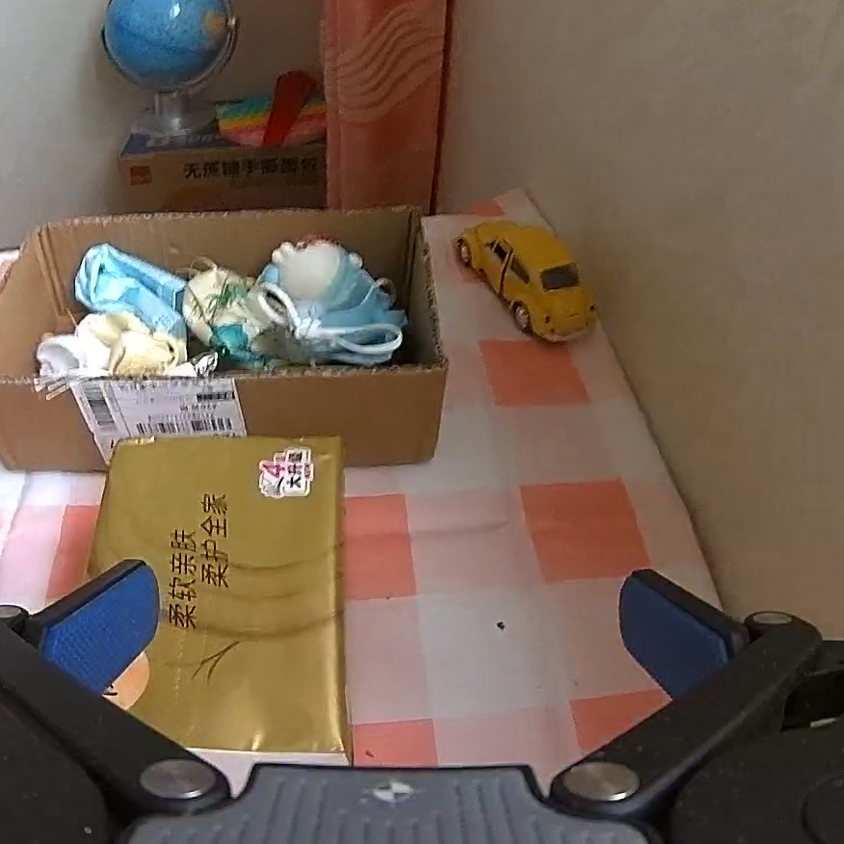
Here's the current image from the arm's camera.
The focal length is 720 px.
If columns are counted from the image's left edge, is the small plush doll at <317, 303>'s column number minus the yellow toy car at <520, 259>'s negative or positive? Negative.
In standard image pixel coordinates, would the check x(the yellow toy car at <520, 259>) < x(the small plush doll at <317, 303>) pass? No.
